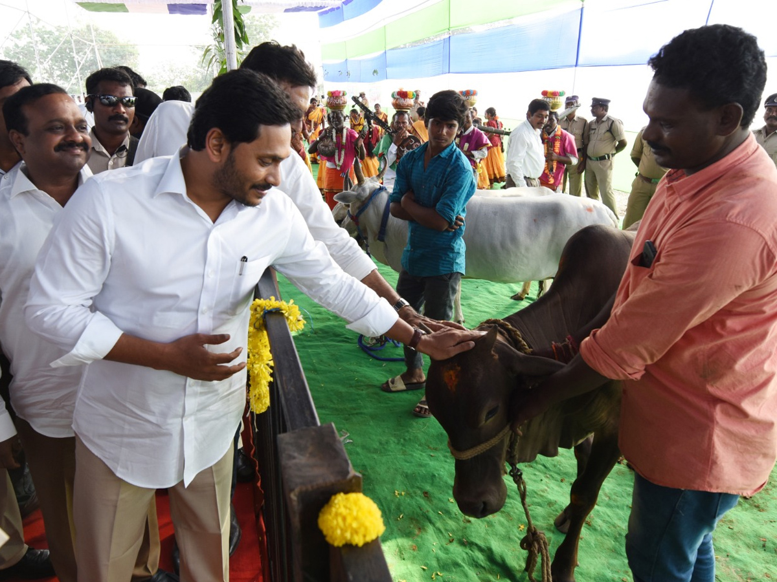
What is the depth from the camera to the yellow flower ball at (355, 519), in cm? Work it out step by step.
Edges: (317, 519), (383, 519)
Actual size parallel to the image plane ~ 11.4 cm
Size in the image = 383 - 317 = 66 px
Focal length ~ 510 px
Distance = focal length * actual size / size in the image = 510 * 11.4 / 66 = 88.1 cm
